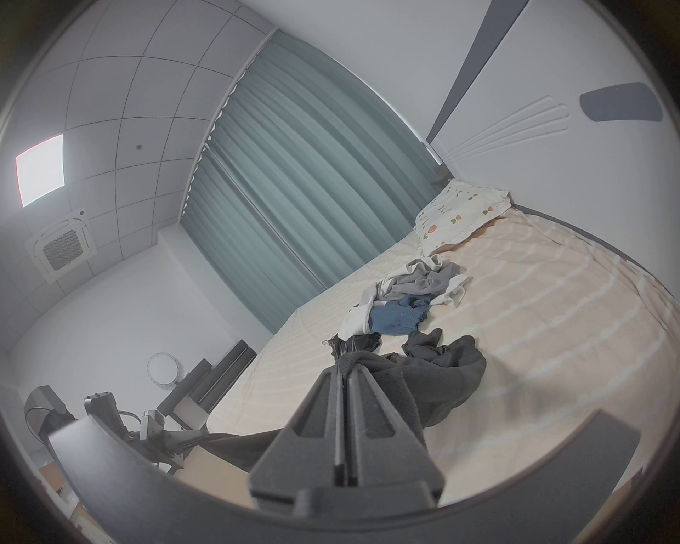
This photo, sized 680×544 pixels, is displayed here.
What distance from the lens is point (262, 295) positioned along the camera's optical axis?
2.70 m

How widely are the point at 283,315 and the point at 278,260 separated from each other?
0.96 meters

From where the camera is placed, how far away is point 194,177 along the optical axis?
212.5cm

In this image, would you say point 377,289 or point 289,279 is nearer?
point 377,289

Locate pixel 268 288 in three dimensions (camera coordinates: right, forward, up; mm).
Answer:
(-1026, 2572, -232)

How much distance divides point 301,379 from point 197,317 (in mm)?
2952

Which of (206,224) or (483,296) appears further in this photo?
(206,224)

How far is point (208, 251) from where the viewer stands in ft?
8.89

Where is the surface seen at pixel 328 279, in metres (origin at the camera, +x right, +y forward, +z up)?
(-0.133, 2.161, -0.088)

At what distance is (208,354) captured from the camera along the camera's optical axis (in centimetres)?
241.8

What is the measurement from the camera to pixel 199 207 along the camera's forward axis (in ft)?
7.67

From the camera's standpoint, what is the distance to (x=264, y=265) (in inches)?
94.57

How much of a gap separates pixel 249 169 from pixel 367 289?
199.6 cm

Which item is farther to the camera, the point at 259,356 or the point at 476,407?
the point at 259,356

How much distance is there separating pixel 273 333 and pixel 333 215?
237.0 centimetres

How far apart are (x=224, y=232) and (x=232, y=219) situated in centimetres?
31.4

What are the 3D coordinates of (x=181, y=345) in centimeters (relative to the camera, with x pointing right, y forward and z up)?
(-245.5, 218.5, -113.8)

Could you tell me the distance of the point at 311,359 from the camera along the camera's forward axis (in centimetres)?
77.5

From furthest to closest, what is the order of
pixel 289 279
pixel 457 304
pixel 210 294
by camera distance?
pixel 210 294 → pixel 289 279 → pixel 457 304

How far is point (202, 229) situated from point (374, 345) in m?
3.21

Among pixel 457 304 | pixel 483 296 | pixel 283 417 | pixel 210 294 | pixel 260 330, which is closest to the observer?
pixel 483 296

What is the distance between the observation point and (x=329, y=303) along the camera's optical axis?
4.412 ft

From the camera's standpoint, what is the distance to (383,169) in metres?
1.45
